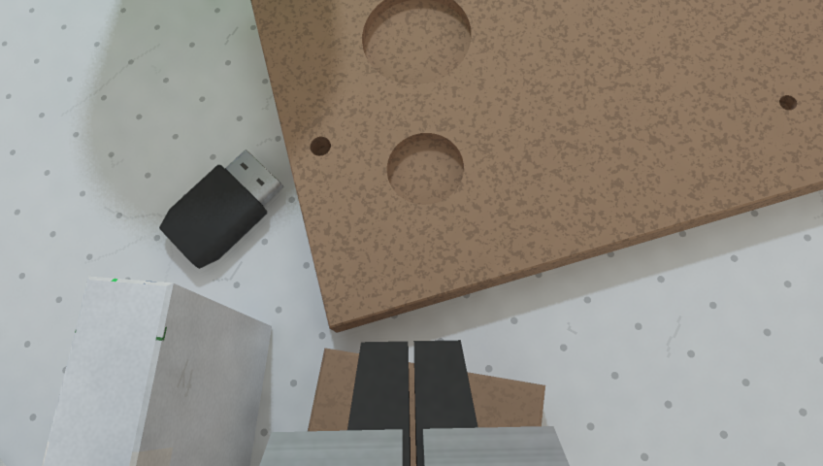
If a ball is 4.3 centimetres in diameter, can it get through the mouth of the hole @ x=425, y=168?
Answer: No
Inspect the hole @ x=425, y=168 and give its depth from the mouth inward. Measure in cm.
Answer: 0.5
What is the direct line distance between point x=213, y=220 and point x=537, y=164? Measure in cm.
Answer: 9.7
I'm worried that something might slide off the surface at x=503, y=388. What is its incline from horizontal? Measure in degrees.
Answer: 0
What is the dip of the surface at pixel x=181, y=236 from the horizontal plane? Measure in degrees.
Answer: 7
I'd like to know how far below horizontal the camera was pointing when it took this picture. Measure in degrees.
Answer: 73
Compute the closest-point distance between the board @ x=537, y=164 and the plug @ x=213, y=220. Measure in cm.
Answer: 0.5
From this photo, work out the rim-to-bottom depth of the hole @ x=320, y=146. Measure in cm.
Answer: 0.7
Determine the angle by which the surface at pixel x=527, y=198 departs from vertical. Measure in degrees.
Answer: 90
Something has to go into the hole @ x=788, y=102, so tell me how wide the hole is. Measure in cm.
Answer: 0.5
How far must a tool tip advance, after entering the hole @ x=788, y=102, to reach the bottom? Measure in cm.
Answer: 0.4
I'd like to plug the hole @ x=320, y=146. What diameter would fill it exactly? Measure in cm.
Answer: 0.6
